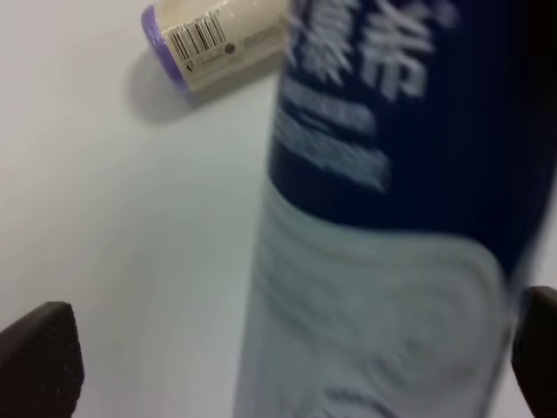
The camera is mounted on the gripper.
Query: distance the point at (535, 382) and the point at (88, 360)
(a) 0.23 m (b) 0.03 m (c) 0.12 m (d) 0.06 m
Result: a
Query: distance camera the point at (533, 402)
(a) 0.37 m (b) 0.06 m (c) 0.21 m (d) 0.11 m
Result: d
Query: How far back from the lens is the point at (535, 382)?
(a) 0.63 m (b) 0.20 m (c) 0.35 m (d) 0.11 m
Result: d
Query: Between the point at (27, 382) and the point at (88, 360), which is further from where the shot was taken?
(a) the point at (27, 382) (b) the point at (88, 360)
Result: b
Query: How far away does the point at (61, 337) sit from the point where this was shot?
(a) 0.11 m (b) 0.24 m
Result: a
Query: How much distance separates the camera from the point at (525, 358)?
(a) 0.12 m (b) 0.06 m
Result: a
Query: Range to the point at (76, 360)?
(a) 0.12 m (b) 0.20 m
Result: a
